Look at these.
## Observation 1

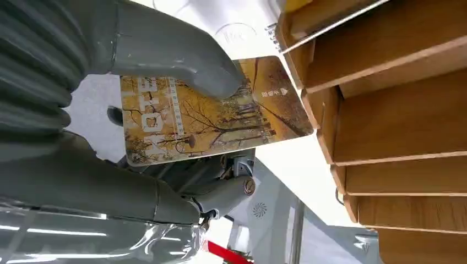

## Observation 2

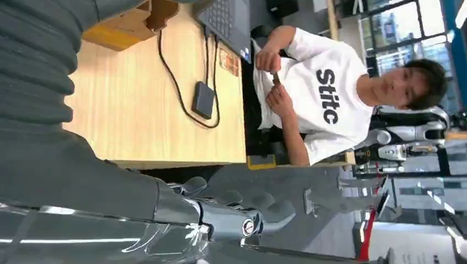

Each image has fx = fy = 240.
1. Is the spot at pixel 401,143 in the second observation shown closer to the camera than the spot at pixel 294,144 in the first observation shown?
No.
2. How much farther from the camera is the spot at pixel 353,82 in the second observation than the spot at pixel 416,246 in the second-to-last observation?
808 millimeters.
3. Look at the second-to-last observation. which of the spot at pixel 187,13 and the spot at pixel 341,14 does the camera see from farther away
The spot at pixel 187,13.
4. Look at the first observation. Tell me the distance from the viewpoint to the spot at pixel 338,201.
441 millimeters.
